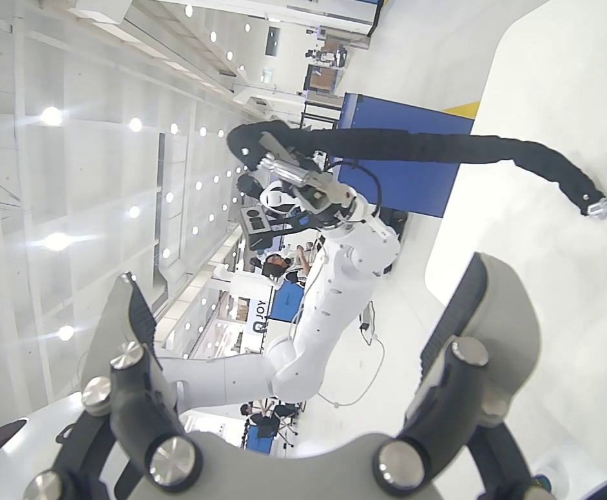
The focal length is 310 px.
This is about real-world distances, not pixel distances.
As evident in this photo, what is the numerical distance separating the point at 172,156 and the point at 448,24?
4.535 metres

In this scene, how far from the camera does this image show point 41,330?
130.66 inches

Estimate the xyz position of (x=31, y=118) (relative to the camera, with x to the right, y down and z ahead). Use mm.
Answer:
(-2846, -1405, 2956)

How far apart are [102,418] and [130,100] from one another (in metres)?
5.391

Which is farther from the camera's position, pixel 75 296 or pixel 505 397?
pixel 75 296

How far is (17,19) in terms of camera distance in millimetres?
2657

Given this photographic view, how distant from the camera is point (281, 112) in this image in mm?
6475

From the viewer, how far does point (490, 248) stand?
57.7 centimetres

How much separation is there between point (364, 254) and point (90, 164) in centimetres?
451.0

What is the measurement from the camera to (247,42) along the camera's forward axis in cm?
604.2

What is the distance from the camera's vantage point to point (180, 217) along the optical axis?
583.5 centimetres

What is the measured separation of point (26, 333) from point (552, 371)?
14.611 feet

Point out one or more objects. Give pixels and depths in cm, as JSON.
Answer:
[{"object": "small bright end pin", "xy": [602, 205], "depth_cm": 37.7}]

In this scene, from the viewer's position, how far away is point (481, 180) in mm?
660

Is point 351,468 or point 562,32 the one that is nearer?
point 351,468

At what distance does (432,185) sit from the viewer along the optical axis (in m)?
1.612

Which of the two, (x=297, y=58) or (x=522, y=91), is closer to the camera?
(x=522, y=91)

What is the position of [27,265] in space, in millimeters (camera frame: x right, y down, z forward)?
(-3011, 163, 3098)
